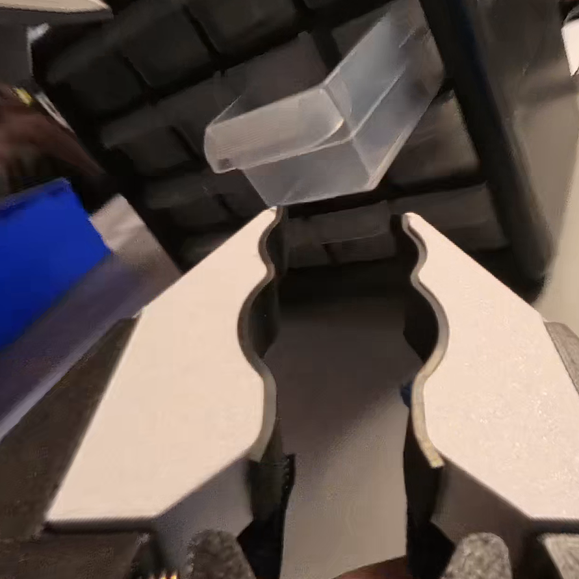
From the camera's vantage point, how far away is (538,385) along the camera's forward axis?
80 mm

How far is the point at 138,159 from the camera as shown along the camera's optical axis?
0.36 meters

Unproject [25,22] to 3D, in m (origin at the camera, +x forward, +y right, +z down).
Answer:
(0.254, -0.121, -0.126)

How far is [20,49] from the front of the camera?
0.903ft

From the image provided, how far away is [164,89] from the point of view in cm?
30.3

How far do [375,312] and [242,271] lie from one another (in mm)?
211

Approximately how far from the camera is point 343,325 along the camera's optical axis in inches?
12.44

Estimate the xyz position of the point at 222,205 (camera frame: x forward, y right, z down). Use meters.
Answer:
(0.349, -0.042, -0.057)

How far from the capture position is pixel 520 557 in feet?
0.21

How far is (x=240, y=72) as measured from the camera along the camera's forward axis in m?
0.27

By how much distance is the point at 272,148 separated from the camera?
0.17m

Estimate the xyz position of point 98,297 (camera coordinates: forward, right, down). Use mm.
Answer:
(584, -197, 6)

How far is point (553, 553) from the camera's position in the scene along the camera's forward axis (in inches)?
2.33
